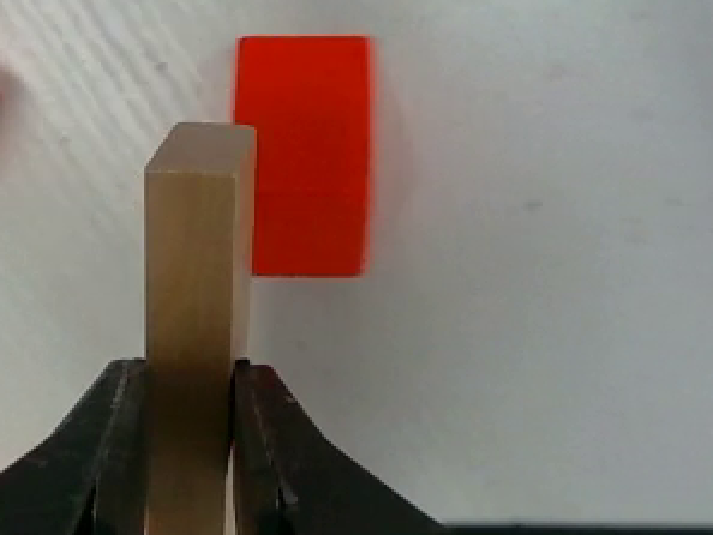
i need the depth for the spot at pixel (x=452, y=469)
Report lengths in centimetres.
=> About 20.9 centimetres.
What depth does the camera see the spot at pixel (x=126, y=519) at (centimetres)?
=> Its depth is about 10.3 centimetres.
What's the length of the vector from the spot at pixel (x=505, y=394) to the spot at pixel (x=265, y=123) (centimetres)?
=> 7.7 centimetres
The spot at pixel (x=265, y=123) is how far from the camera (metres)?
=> It's about 0.170 metres away.
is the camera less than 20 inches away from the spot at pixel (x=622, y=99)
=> Yes.
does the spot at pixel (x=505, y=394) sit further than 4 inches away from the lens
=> Yes.
